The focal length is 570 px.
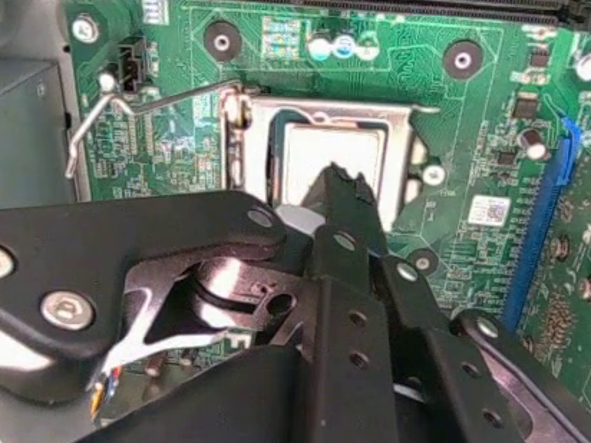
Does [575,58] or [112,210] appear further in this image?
[575,58]

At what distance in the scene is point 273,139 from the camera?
7.49 inches

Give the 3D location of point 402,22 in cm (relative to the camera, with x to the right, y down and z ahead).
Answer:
(3.3, -6.1, 17.5)

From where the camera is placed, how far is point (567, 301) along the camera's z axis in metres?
0.17

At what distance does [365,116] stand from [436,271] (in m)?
0.07

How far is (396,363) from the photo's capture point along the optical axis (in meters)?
0.11

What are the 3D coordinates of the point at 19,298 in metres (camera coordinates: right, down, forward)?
(-0.034, 0.009, 0.069)

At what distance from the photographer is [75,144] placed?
20.0 cm

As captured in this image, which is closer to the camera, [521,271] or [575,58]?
[575,58]

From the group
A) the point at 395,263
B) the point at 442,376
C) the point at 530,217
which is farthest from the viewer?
the point at 530,217

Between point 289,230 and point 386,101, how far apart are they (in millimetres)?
77

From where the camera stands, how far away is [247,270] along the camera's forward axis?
11.0 cm

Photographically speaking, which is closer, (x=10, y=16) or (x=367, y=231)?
(x=367, y=231)

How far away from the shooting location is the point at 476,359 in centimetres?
9.9

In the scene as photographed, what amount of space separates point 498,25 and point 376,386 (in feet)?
0.44

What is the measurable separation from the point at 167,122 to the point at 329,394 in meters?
0.14

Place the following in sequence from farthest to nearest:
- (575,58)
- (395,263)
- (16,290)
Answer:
(575,58) > (395,263) > (16,290)

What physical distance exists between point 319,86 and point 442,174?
0.167 ft

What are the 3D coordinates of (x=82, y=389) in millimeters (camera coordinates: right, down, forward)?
(-27, 22, 72)

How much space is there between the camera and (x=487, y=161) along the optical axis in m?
0.20

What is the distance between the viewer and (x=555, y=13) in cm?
16.5

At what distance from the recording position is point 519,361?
111 millimetres

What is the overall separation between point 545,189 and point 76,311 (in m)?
0.17
